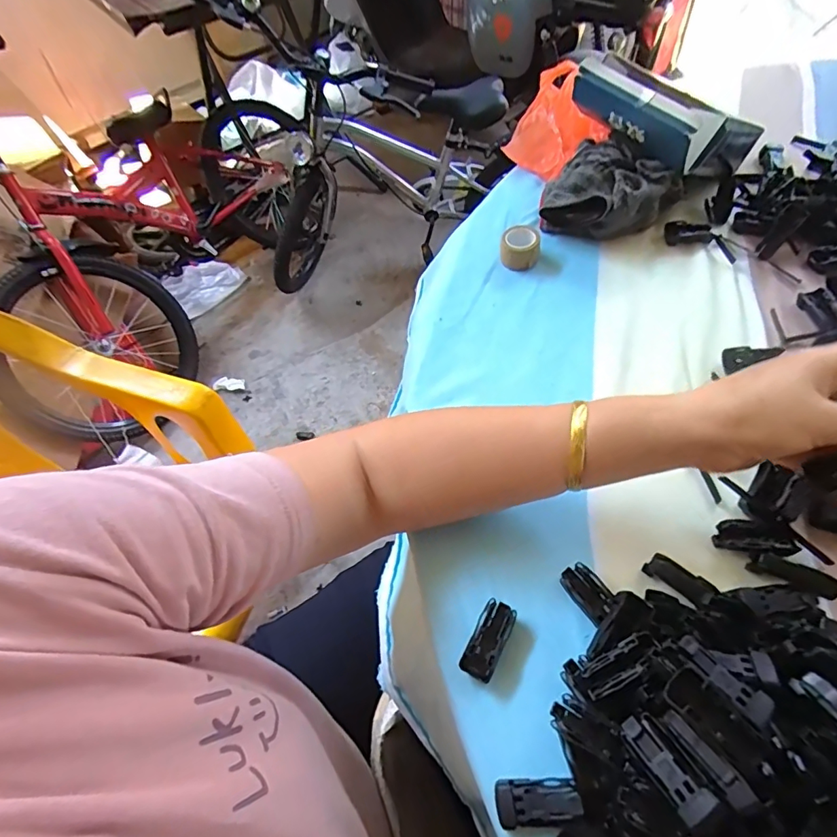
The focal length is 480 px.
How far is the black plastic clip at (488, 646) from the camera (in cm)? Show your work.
Edge pixels: (505, 604), (471, 677)
Physical size ≈ 5.1 cm
Apparent size = √((505 − 471)² + (677 − 604)²) = 81 px
Depth = focal length × physical size / apparent size = 480 × 5.1 / 81 = 30.2 cm
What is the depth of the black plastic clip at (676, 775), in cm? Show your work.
Edge pixels: (623, 722), (710, 826)
Physical size ≈ 6.4 cm
Apparent size = √((710 − 623)² + (826 − 722)²) = 136 px
Depth = focal length × physical size / apparent size = 480 × 6.4 / 136 = 22.6 cm
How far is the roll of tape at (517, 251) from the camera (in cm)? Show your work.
Edge pixels: (520, 225), (520, 271)
Physical size ≈ 4.6 cm
Apparent size = 271 − 225 = 46 px
Depth = focal length × physical size / apparent size = 480 × 4.6 / 46 = 48.0 cm
